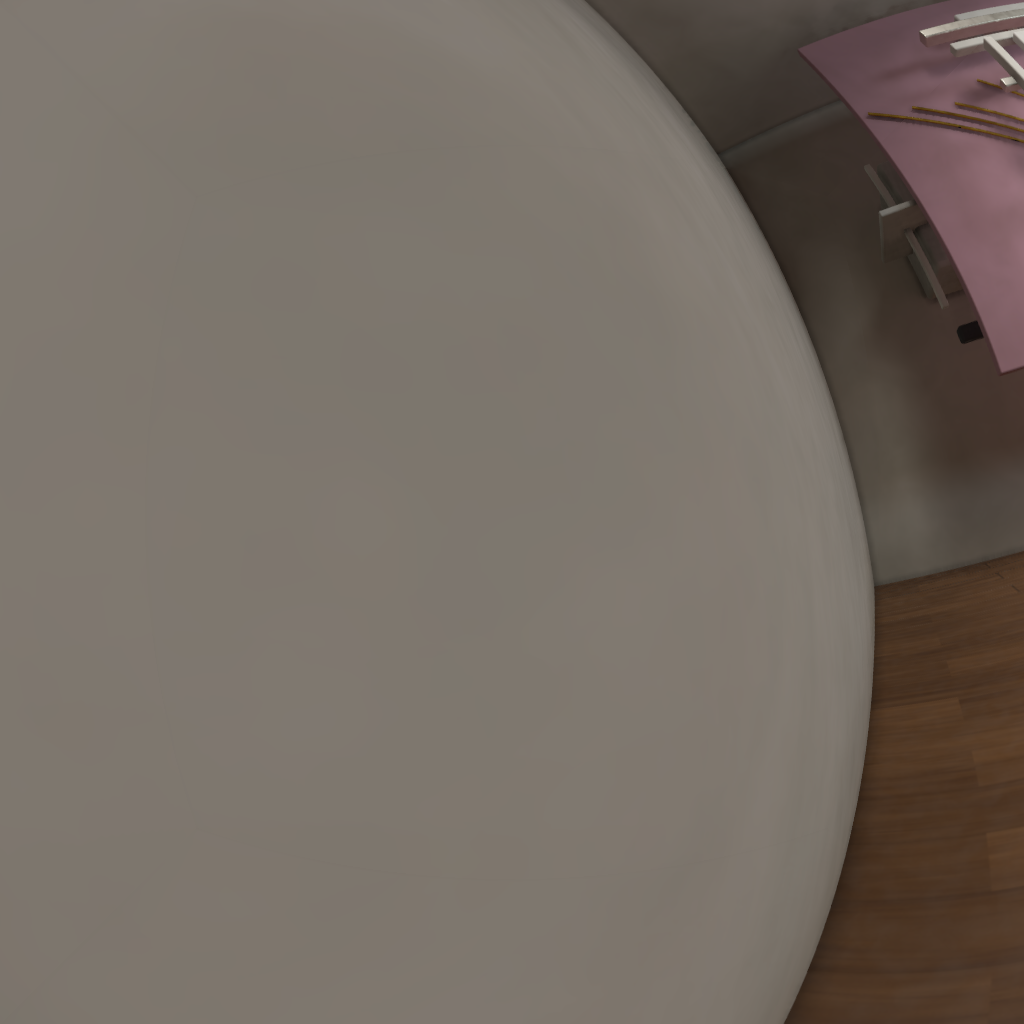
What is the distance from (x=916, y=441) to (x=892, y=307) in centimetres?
77.0

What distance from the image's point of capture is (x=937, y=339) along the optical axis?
1676 mm

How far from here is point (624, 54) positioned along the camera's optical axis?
82.6 centimetres

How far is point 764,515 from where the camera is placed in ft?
0.818

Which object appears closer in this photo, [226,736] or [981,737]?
[226,736]

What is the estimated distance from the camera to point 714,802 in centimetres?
13.9

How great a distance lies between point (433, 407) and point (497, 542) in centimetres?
2.9

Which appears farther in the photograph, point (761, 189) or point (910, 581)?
point (761, 189)

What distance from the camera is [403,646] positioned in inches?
2.81

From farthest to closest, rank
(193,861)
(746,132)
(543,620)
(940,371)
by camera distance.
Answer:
(746,132) > (940,371) > (543,620) > (193,861)

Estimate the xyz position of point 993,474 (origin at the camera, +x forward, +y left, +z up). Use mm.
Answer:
(1528, -2555, 199)

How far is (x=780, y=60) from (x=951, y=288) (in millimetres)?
1633

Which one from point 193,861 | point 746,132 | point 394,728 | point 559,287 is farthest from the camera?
point 746,132

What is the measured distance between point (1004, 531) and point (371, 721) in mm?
3006

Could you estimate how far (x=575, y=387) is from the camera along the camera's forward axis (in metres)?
0.125

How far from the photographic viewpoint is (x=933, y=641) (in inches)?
42.97

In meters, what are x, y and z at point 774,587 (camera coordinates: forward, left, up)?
(0.238, -0.151, -0.043)

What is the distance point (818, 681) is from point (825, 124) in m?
3.546

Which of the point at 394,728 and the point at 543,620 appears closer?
the point at 394,728

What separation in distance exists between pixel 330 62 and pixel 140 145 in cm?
7.5

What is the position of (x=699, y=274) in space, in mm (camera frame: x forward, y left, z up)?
(294, -138, 174)

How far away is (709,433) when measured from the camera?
7.98 inches

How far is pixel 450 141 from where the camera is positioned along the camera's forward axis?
0.114m
